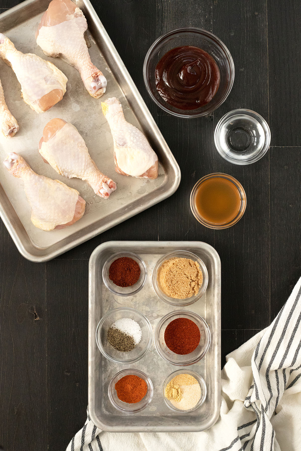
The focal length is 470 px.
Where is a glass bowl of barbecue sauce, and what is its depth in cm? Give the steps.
Location: (188, 72)
Opposite edges: (146, 56), (230, 89)
Size in pixels = sqrt((230 - 146)**2 + (89 - 56)**2) = 90 px
True size ~ 11.5 cm
Depth = focal length * true size / size in pixels = 470 * 11.5 / 90 = 60.1 cm
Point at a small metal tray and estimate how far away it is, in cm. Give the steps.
Location: (151, 359)
Opposite edges: (151, 430), (153, 241)
Size in pixels = sqrt((153 - 151)**2 + (430 - 241)**2) = 189 px
True size ~ 24.0 cm
Depth = focal length * true size / size in pixels = 470 * 24.0 / 189 = 59.7 cm
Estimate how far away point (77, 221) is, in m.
0.59
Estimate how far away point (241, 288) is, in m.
0.61
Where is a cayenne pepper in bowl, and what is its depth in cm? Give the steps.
Location: (182, 338)
Opposite edges: (154, 334), (210, 341)
Size in pixels = sqrt((210 - 154)**2 + (341 - 334)**2) = 56 px
True size ~ 7.1 cm
Depth = focal length * true size / size in pixels = 470 * 7.1 / 56 = 59.6 cm
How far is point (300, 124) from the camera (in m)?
0.61
